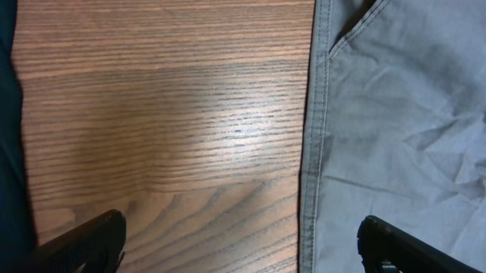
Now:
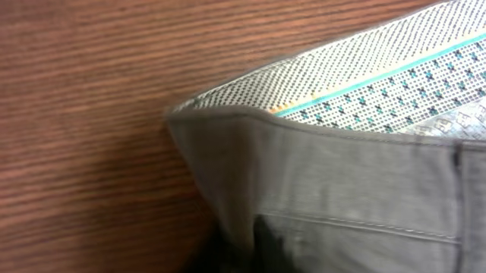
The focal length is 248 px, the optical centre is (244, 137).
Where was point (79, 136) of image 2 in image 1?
[105, 27]
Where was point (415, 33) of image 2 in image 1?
out of view
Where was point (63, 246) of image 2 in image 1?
[95, 90]
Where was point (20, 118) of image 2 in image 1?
[66, 11]
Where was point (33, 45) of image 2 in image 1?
out of view
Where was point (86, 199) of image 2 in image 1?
[109, 65]
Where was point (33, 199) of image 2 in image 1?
[76, 61]
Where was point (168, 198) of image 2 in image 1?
[159, 69]
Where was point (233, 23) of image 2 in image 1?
out of view
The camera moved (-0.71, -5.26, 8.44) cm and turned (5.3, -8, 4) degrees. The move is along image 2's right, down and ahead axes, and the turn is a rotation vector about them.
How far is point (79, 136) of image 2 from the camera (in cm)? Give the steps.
In image 1: (105, 27)
Lens distortion: small
Without the rotation = (105, 27) rotated by (-5.3, 8, -4) degrees = (145, 67)
Shift in y = 67 − 136 = -69 px
Pixels from centre = 67 − 137 = -70 px
Depth = (focal length × move down − pixels from centre × move ahead) ÷ shift = (248 × (-5.26) − (-70) × 8.44) ÷ (-69) = (-1304.48 − (-590.8)) ÷ (-69) = -713.68 ÷ (-69) = 10.3 cm
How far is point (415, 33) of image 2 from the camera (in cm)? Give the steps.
In image 1: out of view, so can't triangulate
Depth ≈ 10.8 cm
